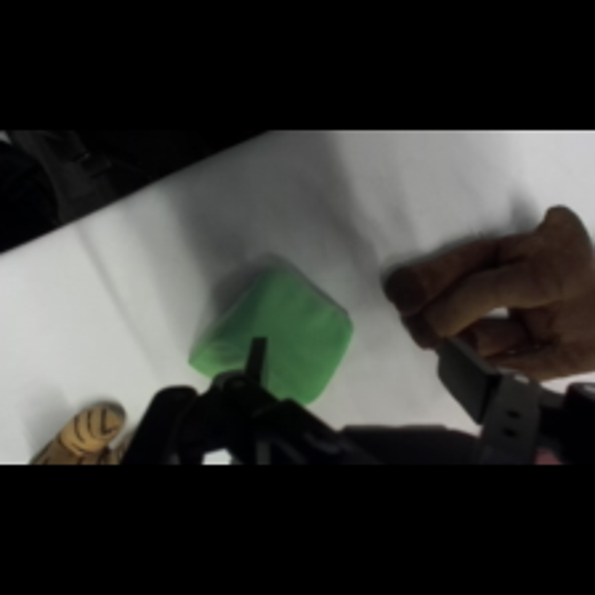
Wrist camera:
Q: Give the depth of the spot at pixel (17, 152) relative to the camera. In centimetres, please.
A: 99.5
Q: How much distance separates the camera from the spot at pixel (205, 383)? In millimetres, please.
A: 247
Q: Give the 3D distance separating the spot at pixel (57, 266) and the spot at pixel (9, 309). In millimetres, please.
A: 47
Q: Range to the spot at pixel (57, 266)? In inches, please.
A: 8.7
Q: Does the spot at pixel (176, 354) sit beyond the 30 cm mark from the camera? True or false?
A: False
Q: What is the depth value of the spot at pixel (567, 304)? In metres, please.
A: 0.198
